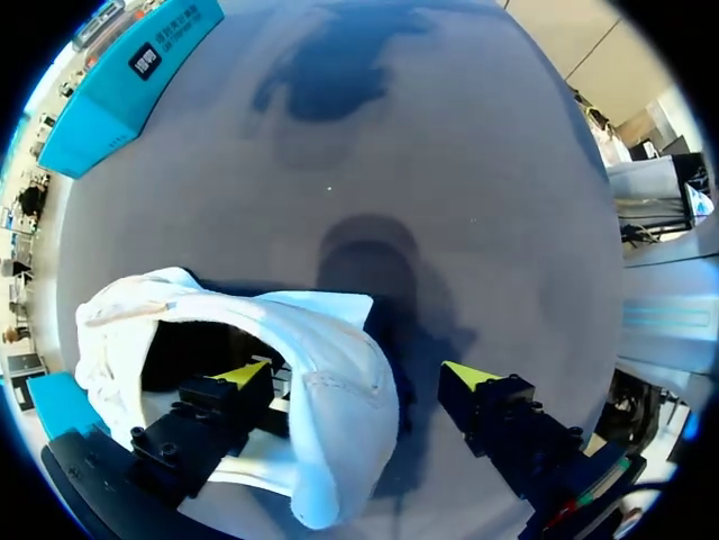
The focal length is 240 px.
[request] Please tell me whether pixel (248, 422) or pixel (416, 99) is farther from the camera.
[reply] pixel (416, 99)
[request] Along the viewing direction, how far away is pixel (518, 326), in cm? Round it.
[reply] 15 cm
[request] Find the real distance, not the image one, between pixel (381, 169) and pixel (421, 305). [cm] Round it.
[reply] 10 cm
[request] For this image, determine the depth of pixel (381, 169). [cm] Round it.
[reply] 16 cm
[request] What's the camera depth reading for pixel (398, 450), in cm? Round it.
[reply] 15 cm
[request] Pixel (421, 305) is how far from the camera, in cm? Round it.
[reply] 16 cm
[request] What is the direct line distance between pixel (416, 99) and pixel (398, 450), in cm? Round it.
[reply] 30 cm
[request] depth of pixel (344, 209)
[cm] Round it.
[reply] 16 cm
